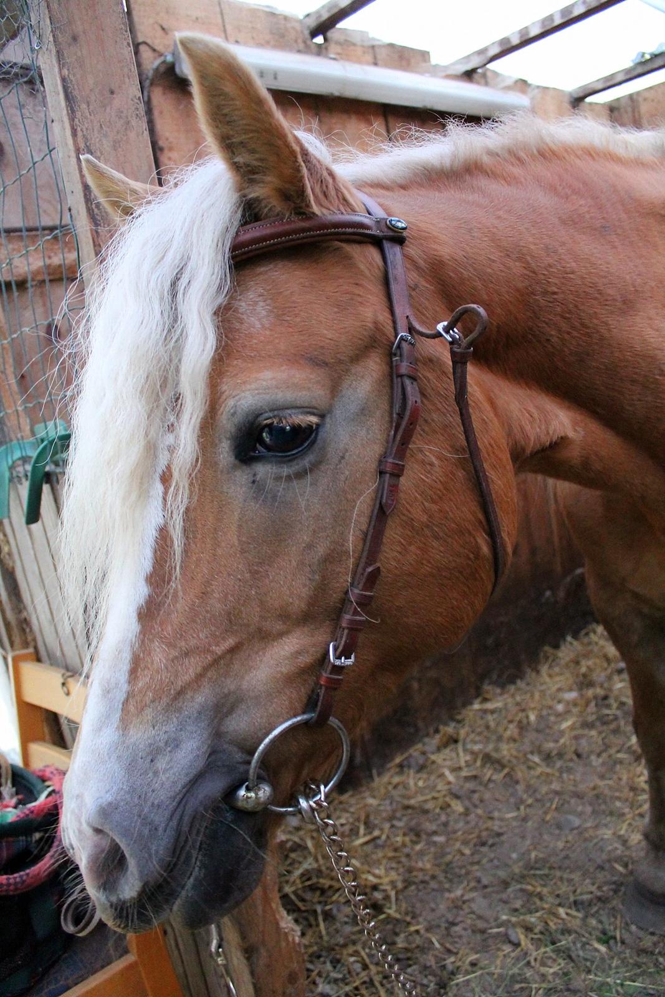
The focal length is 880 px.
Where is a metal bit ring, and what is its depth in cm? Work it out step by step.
Location: (282, 731)
Edge pixels: (247, 777), (348, 735)
Apparent size = sqrt((348 - 247)^2 + (777 - 735)^2) = 109 px
Physical size ≈ 7.5 cm
Depth = focal length * physical size / apparent size = 880 * 7.5 / 109 = 60.6 cm
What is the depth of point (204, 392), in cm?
59.6
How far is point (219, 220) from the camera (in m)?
0.62
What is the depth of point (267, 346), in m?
0.61
